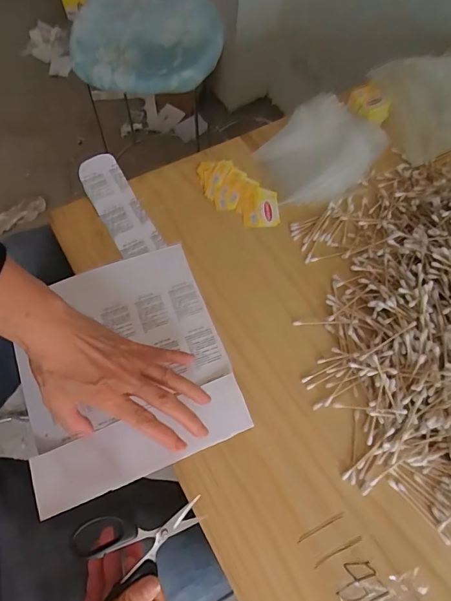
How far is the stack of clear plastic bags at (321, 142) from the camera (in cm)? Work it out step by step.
Endpoints: (362, 118), (280, 203)
Physical size: about 16.1 cm
Apparent size = sqrt((362 - 280)^2 + (203 - 118)^2) = 118 px
Focal length: about 410 px
Distance from the camera = focal length * physical size / apparent size = 410 * 16.1 / 118 = 55.9 cm
